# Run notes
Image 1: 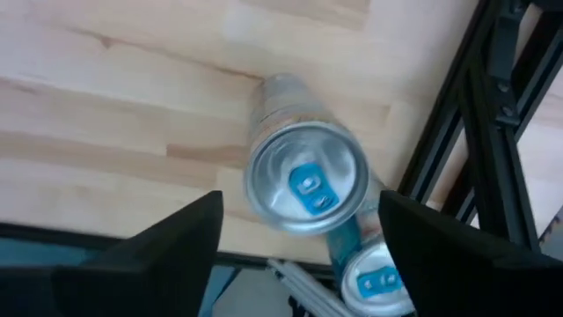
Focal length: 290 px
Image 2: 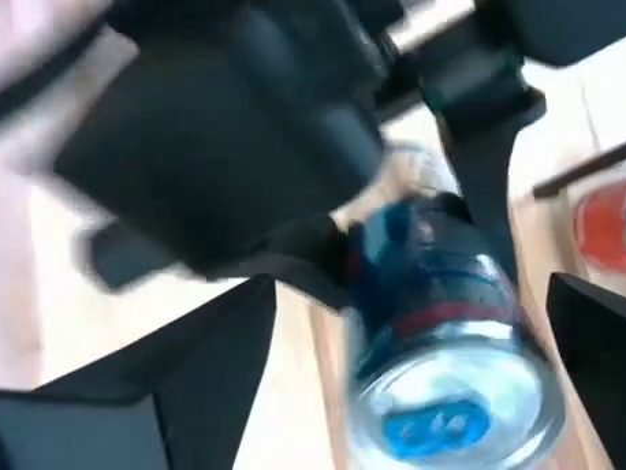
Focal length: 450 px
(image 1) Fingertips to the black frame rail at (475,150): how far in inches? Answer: approx. 5.8 inches
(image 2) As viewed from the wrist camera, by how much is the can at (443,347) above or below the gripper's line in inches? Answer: 0.2 inches down
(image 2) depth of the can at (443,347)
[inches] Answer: approx. 3.9 inches
